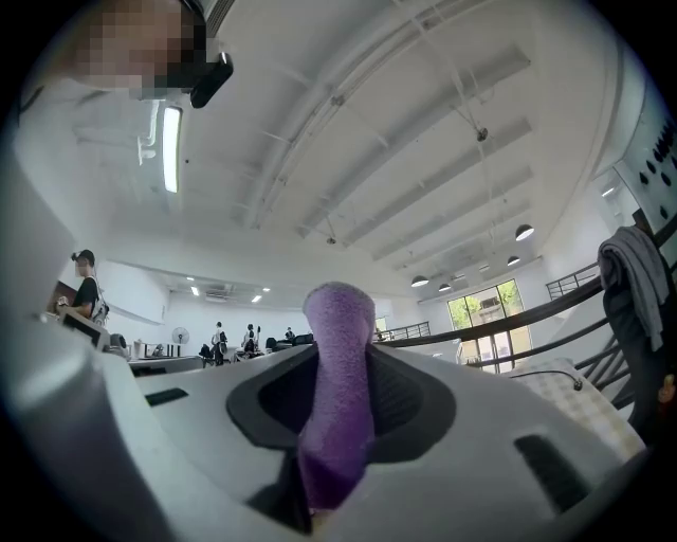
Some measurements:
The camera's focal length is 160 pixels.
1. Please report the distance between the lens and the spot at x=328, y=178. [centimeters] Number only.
275.6
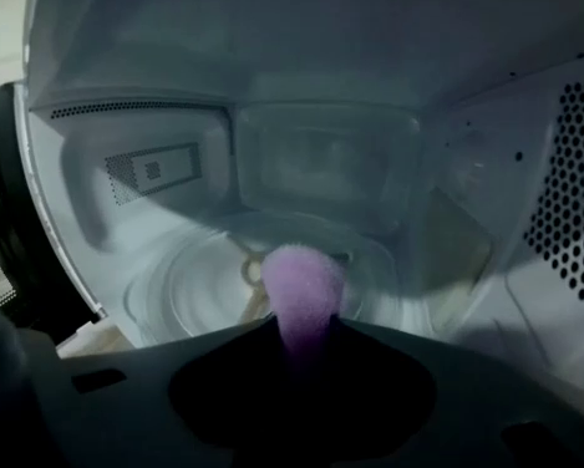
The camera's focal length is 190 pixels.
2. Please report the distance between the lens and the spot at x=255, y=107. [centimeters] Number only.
26.1
